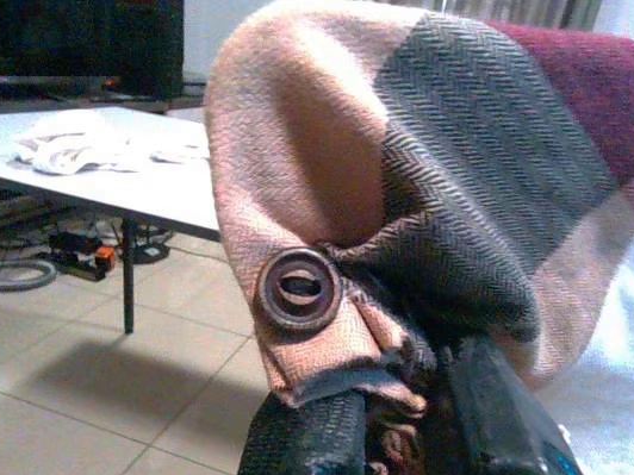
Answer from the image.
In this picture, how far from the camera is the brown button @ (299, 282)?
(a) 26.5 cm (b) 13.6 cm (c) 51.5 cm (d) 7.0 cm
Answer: (d)
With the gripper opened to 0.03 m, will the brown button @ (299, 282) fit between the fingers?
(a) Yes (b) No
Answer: (a)
